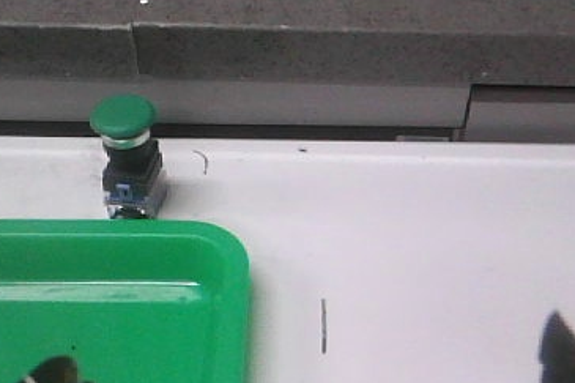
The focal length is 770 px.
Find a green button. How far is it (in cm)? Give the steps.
Position in the image: (120, 117)
Endpoints: (90, 117), (155, 117)
Size in the image = 155 − 90 = 65 px
True size ≈ 3.8 cm
Depth = focal length × true size / size in the image = 770 × 3.8 / 65 = 45.0 cm
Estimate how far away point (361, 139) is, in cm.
57.5
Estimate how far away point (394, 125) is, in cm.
57.1
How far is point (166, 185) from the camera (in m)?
0.520
